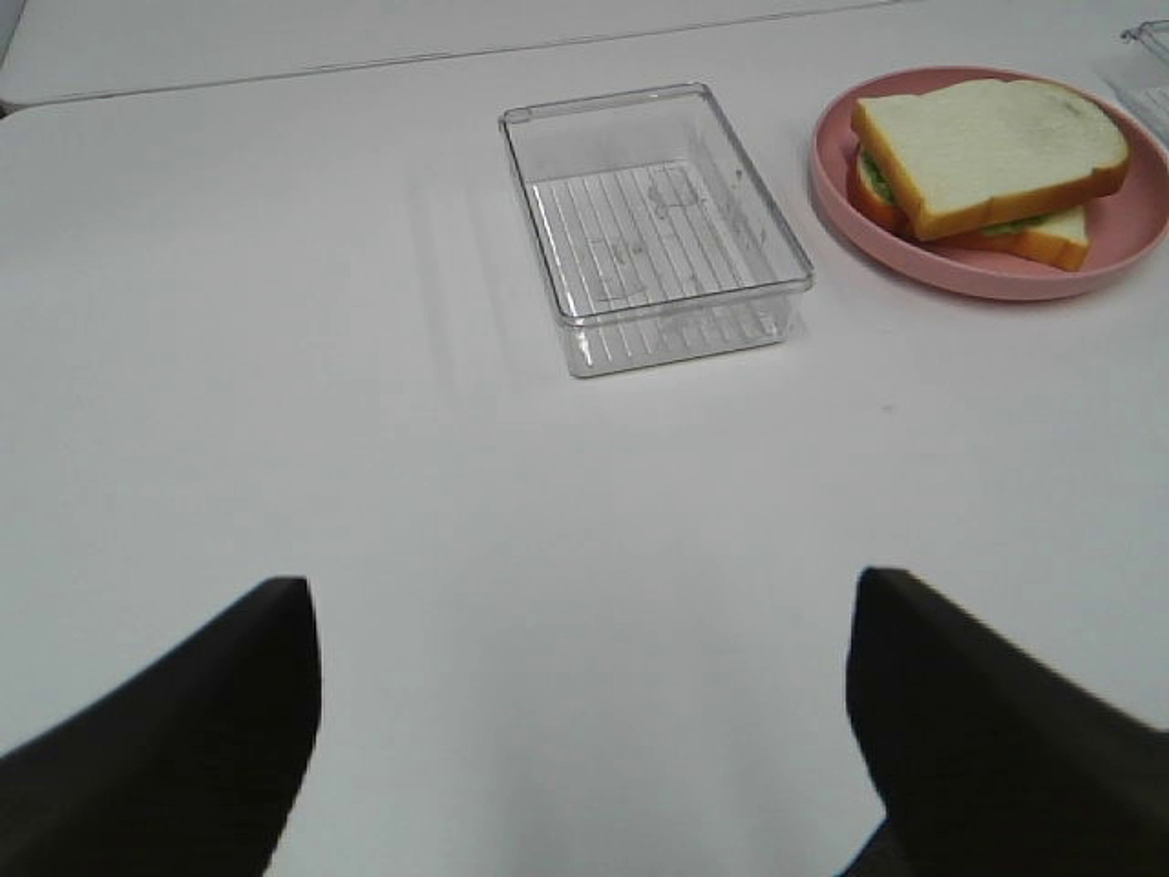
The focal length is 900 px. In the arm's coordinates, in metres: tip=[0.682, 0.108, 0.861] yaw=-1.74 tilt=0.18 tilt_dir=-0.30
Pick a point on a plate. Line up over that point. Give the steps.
Plate: at (1126, 220)
Going straight down, the gripper lands at: (554, 353)
Offset right in the image ≈ 0.286 m
Offset up in the image ≈ 0.064 m
Image right, in the arm's axes = (cos(yaw), sin(yaw)) = (cos(-1.74), sin(-1.74)) = (-0.168, -0.986)
Image up, in the arm's axes = (-sin(yaw), cos(yaw)) = (0.986, -0.168)
Move = offset right · image right + offset up · image up = 0.286 · (-0.168, -0.986) + 0.064 · (0.986, -0.168) = (0.015, -0.293) m
Target = tip + move = (0.682, 0.108) + (0.015, -0.293) = (0.697, -0.185) m
Length of the move = √(0.015² + (-0.293)²) = 0.293 m
Lined up before moving (within 0.02 m)? 0.293 ≥ 0.02, so no
